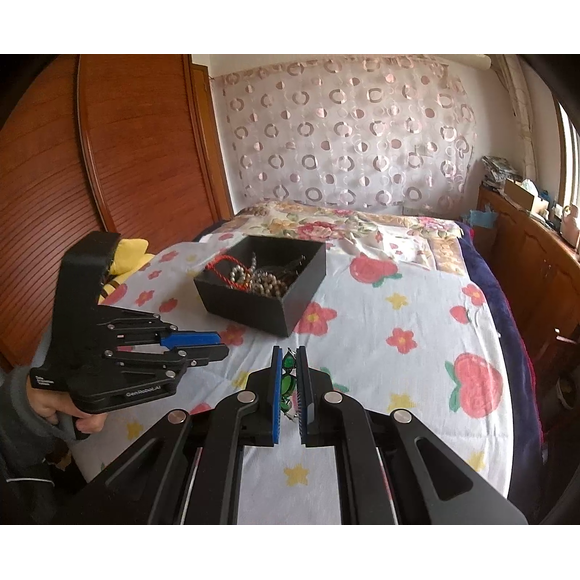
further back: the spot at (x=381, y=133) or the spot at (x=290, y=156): The spot at (x=290, y=156)
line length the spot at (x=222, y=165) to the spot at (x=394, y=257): 199 centimeters
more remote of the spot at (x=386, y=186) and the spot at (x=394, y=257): The spot at (x=386, y=186)
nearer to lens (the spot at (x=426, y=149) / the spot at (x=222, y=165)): The spot at (x=426, y=149)
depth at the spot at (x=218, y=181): 193 centimeters
